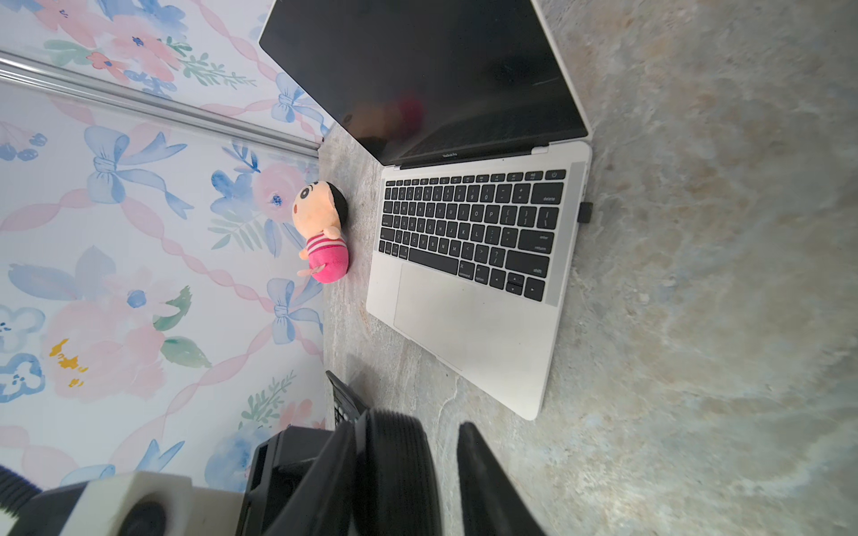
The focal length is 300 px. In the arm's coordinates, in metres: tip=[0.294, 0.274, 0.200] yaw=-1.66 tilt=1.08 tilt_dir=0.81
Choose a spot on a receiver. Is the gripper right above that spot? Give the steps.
Receiver: at (585, 211)
Spot straight below the gripper: (412, 439)
Gap right in the image ≈ -0.026 m (as if seen from straight overhead; perspective puts the point's pixel right of the landing spot)
Gap up in the image ≈ 0.107 m
Image right, in the arm's axes = (cos(yaw), sin(yaw)) = (cos(-1.66), sin(-1.66)) = (-0.089, -0.996)
Image up, in the arm's axes = (-sin(yaw), cos(yaw)) = (0.996, -0.089)
Move = gap right × image right + gap up × image up = -0.026 × (-0.089, -0.996) + 0.107 × (0.996, -0.089) = (0.109, 0.016) m
Target = tip + move = (0.294, 0.274) + (0.109, 0.016) = (0.403, 0.290) m
Length of the move = √(0.109² + 0.016²) = 0.110 m
Lined up (within 0.02 m)? 0.110 ≥ 0.02, so no
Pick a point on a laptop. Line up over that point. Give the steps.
Laptop: at (465, 334)
Spot straight below the gripper: (412, 439)
Gap right in the image ≈ -0.152 m (as if seen from straight overhead; perspective puts the point's pixel right of the landing spot)
Gap up in the image ≈ 0.013 m
Image right, in the arm's axes = (cos(yaw), sin(yaw)) = (cos(-1.66), sin(-1.66)) = (-0.089, -0.996)
Image up, in the arm's axes = (-sin(yaw), cos(yaw)) = (0.996, -0.089)
Move = gap right × image right + gap up × image up = -0.152 × (-0.089, -0.996) + 0.013 × (0.996, -0.089) = (0.026, 0.150) m
Target = tip + move = (0.294, 0.274) + (0.026, 0.150) = (0.320, 0.424) m
Length of the move = √(0.026² + 0.150²) = 0.152 m
Lined up before the move (within 0.02 m)? 0.152 ≥ 0.02, so no
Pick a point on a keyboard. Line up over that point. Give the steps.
Keyboard: at (469, 228)
Spot straight below the gripper: (412, 439)
Gap right in the image ≈ -0.141 m (as if seen from straight overhead; perspective puts the point's pixel right of the landing spot)
Gap up in the image ≈ 0.118 m
Image right, in the arm's axes = (cos(yaw), sin(yaw)) = (cos(-1.66), sin(-1.66)) = (-0.089, -0.996)
Image up, in the arm's axes = (-sin(yaw), cos(yaw)) = (0.996, -0.089)
Move = gap right × image right + gap up × image up = -0.141 × (-0.089, -0.996) + 0.118 × (0.996, -0.089) = (0.130, 0.130) m
Target = tip + move = (0.294, 0.274) + (0.130, 0.130) = (0.424, 0.404) m
Length of the move = √(0.130² + 0.130²) = 0.184 m
Lined up before the move (within 0.02 m)? 0.184 ≥ 0.02, so no
